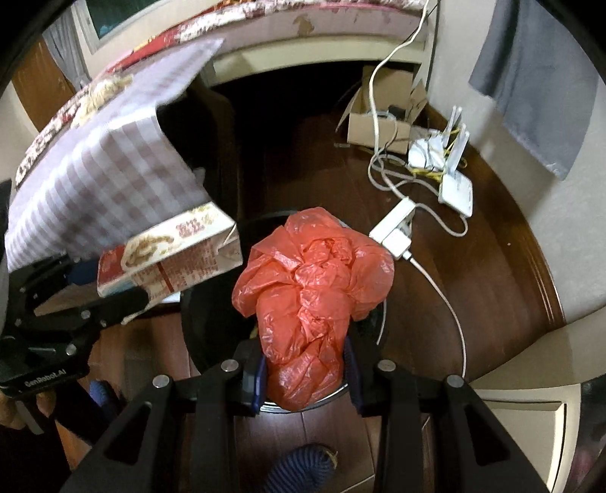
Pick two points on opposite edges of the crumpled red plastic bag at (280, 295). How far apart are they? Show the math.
Real size ≈ 5.4 cm
Opposite edges: (241, 274), (347, 331)
Apparent size = √((347 - 241)² + (331 - 274)²) = 120 px
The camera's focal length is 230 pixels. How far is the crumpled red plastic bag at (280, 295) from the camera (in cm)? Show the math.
Distance = focal length × real size / apparent size = 230 × 5.4 / 120 = 10.3 cm
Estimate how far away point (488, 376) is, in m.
0.326
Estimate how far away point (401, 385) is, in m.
0.063
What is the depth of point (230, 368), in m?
0.074
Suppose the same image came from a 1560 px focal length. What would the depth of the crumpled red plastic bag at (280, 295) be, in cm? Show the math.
Distance = focal length × real size / apparent size = 1560 × 5.4 / 120 = 70.2 cm
